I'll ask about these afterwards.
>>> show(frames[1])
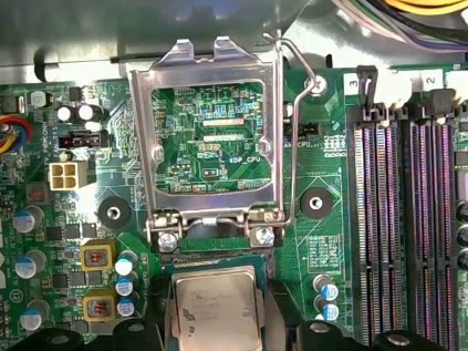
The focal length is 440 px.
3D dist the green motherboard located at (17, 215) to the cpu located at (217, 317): 8.1 centimetres.
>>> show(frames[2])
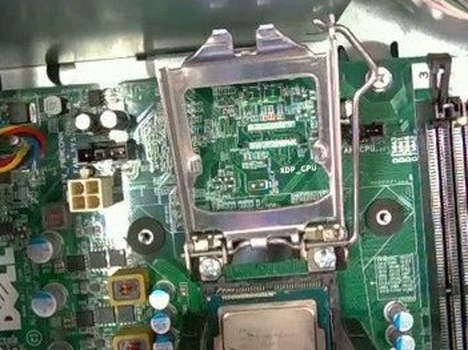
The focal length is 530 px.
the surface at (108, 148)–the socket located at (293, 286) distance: 7.1 centimetres.
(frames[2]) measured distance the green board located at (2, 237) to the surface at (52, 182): 2.4 centimetres.
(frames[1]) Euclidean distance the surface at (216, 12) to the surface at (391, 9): 6.9 centimetres.
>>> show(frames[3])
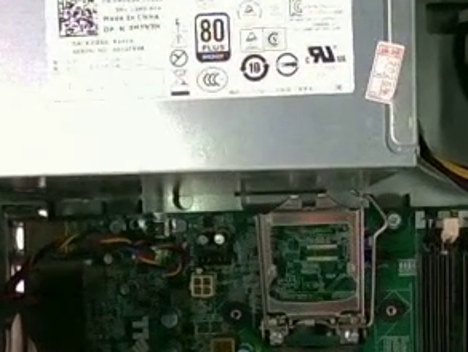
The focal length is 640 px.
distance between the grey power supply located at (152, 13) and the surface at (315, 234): 16.1 centimetres.
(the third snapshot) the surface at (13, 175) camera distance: 17.1 centimetres.
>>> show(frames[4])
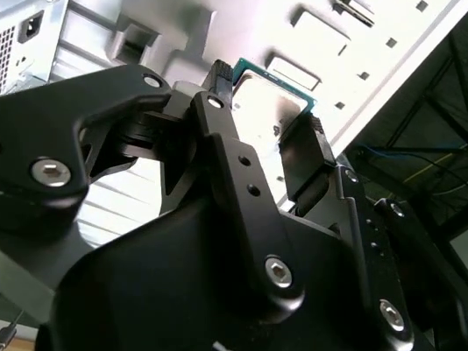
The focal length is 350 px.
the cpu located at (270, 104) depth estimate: 15.0 centimetres.
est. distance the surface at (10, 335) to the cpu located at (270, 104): 63.2 centimetres.
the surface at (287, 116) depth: 15.4 centimetres.
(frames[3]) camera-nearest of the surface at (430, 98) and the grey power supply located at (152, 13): The grey power supply located at (152, 13).
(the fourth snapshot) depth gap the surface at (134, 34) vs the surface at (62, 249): 24.8 centimetres.
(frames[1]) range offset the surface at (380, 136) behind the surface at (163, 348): 5.9 centimetres.
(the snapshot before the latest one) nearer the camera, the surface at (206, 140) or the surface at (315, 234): The surface at (206, 140).
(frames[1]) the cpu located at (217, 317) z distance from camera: 16.0 centimetres.
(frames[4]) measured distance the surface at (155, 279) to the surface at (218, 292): 1.2 centimetres.
